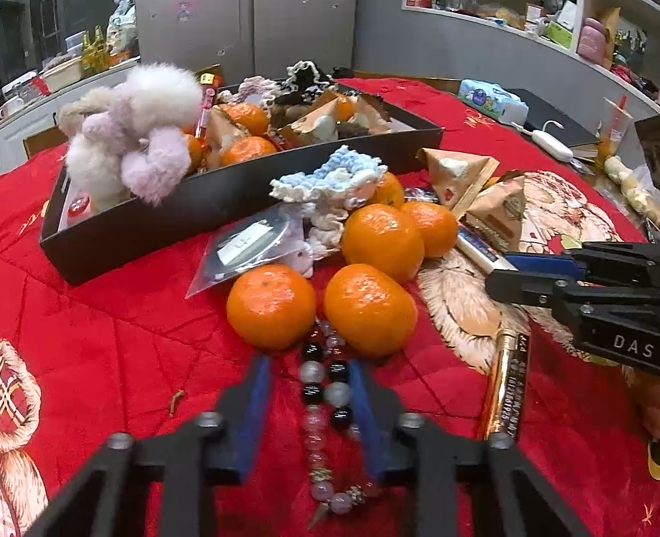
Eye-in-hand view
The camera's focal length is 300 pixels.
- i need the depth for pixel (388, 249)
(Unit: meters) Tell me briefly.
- 0.134 metres, roughly.
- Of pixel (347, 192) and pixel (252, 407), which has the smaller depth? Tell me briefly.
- pixel (252, 407)
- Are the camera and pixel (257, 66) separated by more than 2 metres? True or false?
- false
